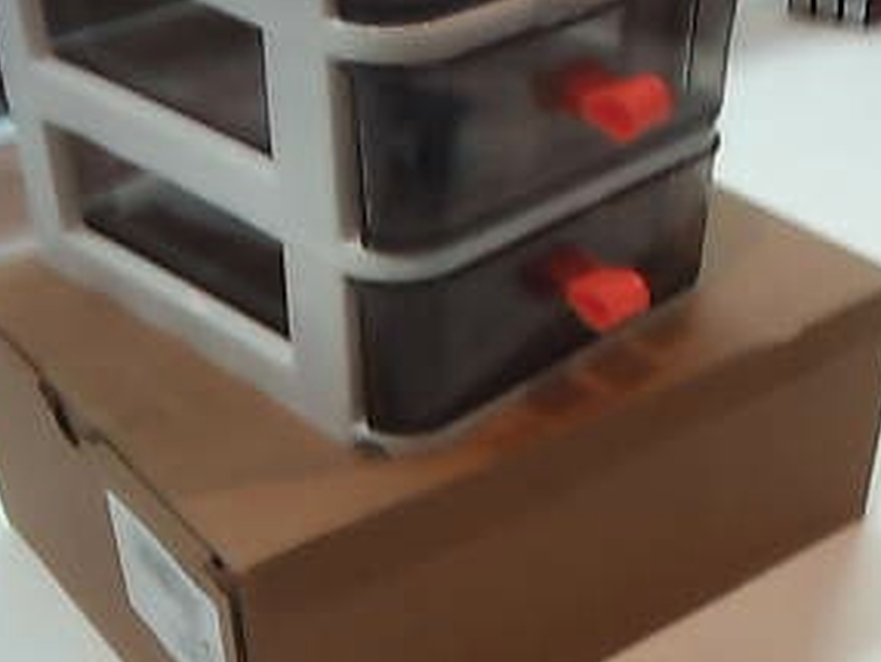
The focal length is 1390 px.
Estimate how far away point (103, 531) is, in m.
0.382
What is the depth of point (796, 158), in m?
0.717
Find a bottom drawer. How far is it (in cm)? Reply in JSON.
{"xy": [445, 343], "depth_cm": 34.2}
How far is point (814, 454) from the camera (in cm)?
44.3
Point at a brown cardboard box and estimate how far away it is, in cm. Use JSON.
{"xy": [328, 611], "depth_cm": 33.8}
